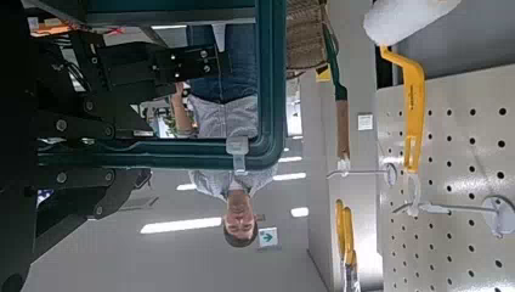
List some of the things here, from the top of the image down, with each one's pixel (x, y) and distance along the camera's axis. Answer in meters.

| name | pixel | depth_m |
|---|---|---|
| yellow handled paint roller | [389, 22] | 0.210 |
| yellow handled tool | [413, 73] | 0.216 |
| white pegboard | [468, 157] | 0.268 |
| metal pegboard hook | [390, 173] | 0.411 |
| metal pegboard hook | [498, 212] | 0.239 |
| ceiling light | [156, 228] | 3.384 |
| yellow handled tool | [340, 232] | 0.417 |
| yellow handled tool | [350, 259] | 0.411 |

